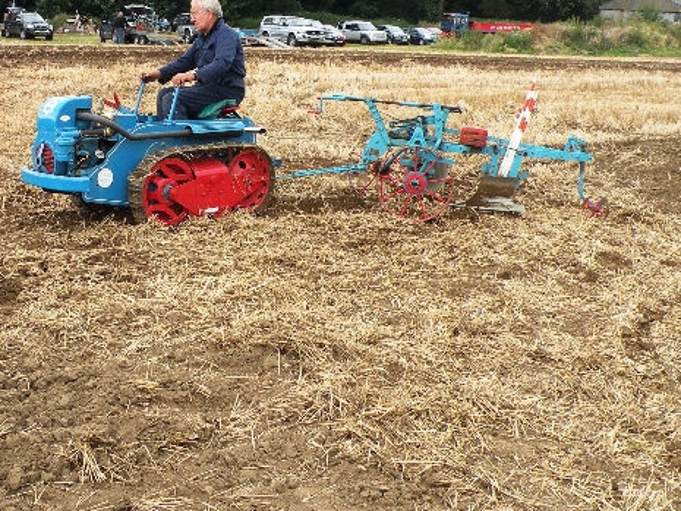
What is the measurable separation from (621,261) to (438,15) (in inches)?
2831

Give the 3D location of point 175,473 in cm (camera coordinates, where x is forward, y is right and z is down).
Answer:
(405, -70, 91)

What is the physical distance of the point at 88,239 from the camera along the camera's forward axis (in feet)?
24.8

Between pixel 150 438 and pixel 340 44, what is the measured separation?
45.3 metres

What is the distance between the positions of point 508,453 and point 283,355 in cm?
144

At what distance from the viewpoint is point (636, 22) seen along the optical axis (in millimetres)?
53469

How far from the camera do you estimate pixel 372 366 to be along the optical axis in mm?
5171

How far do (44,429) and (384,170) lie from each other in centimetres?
525

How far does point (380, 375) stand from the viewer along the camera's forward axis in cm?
509

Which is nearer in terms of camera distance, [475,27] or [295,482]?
[295,482]

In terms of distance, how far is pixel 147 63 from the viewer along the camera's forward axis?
2631 cm

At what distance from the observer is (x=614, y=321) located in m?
6.21

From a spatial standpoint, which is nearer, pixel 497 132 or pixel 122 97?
pixel 497 132

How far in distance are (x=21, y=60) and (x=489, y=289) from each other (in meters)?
22.3

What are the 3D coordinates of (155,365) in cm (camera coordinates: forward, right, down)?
(507, -98, 58)

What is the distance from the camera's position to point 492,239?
322 inches

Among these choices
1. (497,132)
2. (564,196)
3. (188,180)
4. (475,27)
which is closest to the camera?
(188,180)

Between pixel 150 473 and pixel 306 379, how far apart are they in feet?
3.82

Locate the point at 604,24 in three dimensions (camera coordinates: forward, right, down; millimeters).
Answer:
(53526, 14377, -12706)

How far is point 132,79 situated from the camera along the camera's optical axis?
67.4 ft

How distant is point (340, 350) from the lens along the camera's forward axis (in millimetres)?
5394

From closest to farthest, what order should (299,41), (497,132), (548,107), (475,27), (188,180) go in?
(188,180) < (497,132) < (548,107) < (299,41) < (475,27)

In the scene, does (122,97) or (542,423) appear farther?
(122,97)
